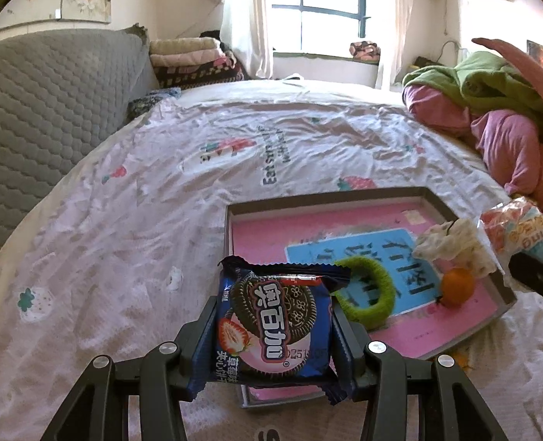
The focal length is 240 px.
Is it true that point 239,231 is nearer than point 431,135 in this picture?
Yes

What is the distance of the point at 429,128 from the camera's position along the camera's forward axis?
696 millimetres

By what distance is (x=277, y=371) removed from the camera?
3.17 inches

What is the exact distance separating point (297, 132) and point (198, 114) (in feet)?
1.158

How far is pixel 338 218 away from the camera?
0.304 meters

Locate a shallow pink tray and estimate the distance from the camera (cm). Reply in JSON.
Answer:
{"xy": [240, 241], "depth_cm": 27.7}

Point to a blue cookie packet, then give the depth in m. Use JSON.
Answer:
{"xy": [274, 323], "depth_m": 0.093}

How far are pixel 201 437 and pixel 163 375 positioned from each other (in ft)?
0.418

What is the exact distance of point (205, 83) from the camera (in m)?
1.476

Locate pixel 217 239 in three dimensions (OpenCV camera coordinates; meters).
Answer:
(-0.064, 0.022, 0.280)

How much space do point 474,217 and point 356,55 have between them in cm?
273.8

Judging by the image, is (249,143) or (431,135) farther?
(431,135)

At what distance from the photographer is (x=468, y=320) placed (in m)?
0.171

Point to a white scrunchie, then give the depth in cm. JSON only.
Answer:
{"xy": [453, 241], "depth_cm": 18.8}

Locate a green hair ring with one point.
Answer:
(371, 296)

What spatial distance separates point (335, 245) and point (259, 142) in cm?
31.4

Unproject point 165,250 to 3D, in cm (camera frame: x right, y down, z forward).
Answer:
(-12.6, 3.4, 26.3)

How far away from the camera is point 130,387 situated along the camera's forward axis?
0.057 meters

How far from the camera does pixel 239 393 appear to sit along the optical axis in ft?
0.426

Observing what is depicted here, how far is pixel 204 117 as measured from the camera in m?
0.660

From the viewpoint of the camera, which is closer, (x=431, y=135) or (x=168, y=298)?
(x=168, y=298)
